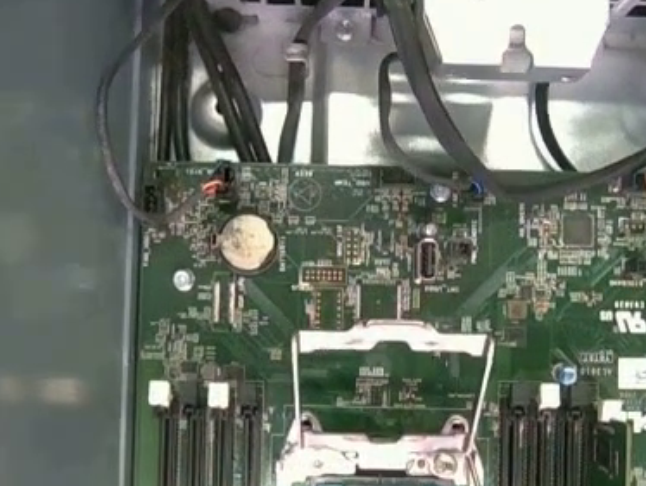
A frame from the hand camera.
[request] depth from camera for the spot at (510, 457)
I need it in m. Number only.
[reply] 0.245
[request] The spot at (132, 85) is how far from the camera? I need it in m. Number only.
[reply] 0.256
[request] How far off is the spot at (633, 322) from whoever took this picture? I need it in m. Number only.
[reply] 0.250
